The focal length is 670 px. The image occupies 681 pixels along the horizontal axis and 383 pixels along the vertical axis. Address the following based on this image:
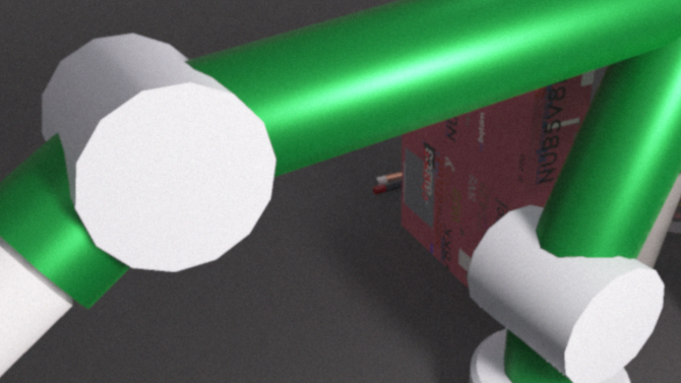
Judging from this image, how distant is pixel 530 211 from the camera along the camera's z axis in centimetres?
43.7

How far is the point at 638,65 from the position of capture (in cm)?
36.9

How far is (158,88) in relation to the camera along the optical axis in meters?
0.252

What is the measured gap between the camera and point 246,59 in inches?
11.56

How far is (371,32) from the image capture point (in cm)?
30.3

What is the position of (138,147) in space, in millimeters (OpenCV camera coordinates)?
(-76, -17, 257)

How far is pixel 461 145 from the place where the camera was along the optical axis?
1.828 feet

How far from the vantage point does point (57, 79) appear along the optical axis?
30.8cm

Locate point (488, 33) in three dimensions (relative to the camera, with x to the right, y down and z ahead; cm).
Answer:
(6.8, -7.3, 31.0)

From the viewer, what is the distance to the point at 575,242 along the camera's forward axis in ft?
1.278

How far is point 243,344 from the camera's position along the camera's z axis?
1.794 feet

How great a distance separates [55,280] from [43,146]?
2.23 inches

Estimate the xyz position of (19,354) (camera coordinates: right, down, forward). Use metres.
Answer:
(-0.129, 0.066, 0.273)

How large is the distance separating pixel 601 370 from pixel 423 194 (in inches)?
10.77
